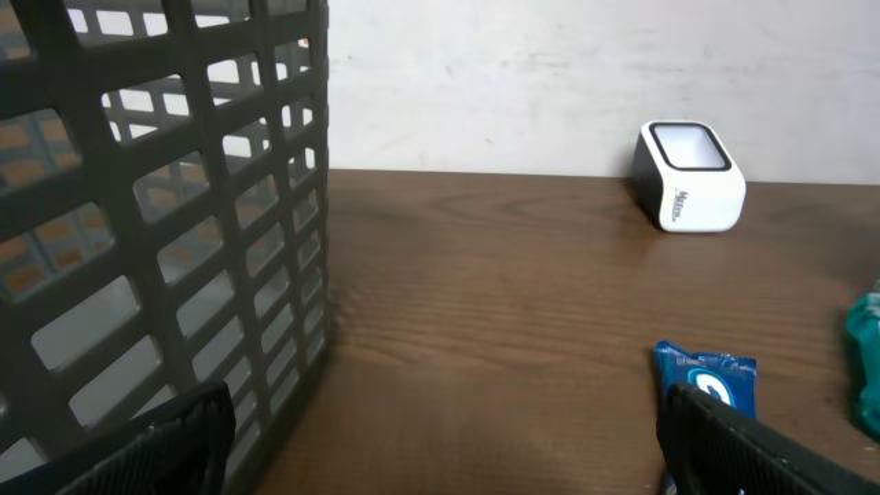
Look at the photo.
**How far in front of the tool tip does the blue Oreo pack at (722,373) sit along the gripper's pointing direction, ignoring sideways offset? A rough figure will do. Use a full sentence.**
Projected onto the approach axis, the distance from the fingertips to the blue Oreo pack at (722,373) comes to 15 cm.

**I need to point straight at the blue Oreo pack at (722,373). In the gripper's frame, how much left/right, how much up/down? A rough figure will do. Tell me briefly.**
Move 18 cm right and 12 cm down.

